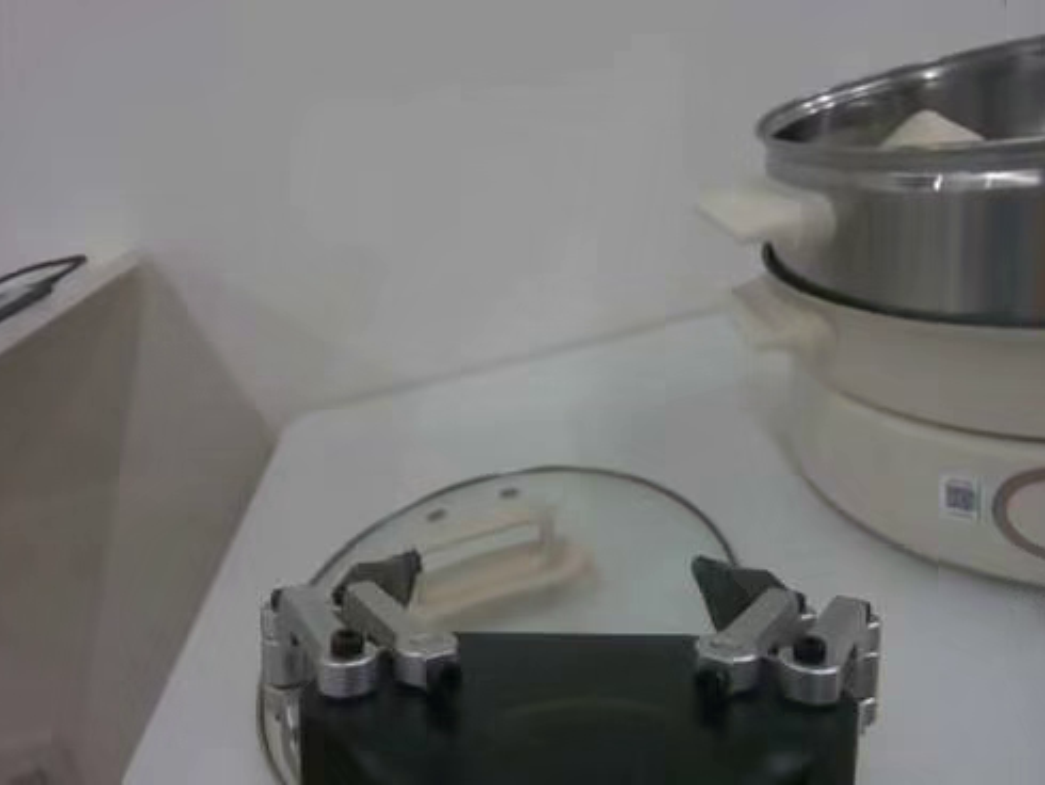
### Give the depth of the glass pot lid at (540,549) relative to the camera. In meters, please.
0.392 meters.

